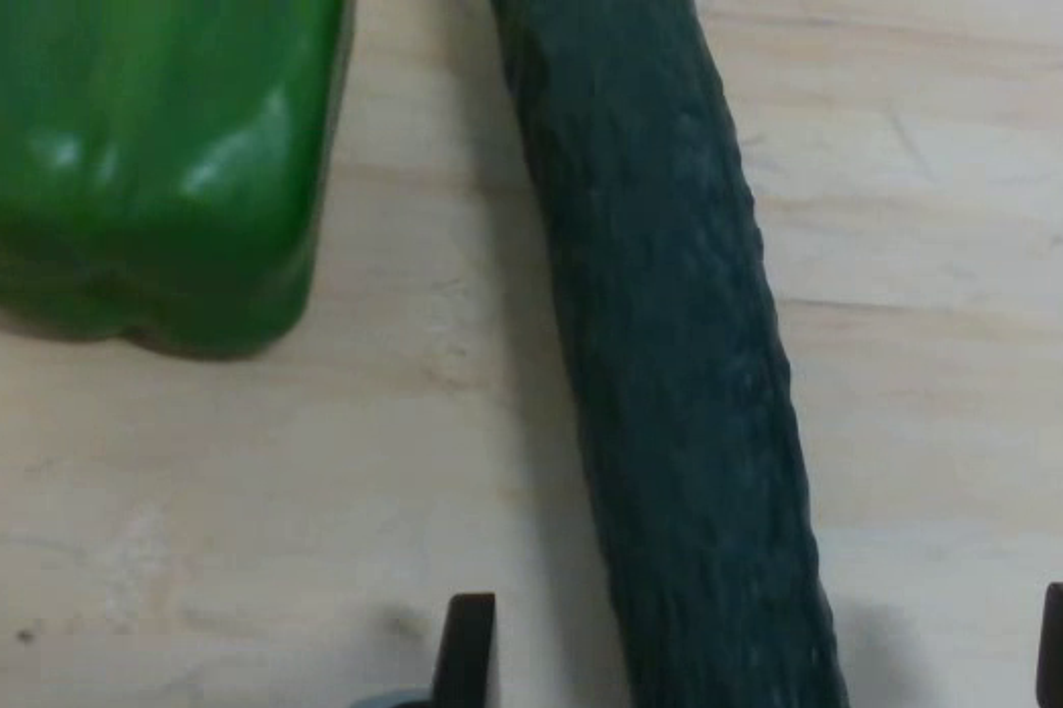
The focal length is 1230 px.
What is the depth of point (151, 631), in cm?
18.8
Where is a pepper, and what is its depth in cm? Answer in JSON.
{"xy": [135, 147], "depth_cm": 17.3}
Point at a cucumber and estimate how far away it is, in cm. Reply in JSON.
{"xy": [668, 324], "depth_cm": 18.5}
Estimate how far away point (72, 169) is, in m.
0.171
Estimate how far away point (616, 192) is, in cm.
19.2
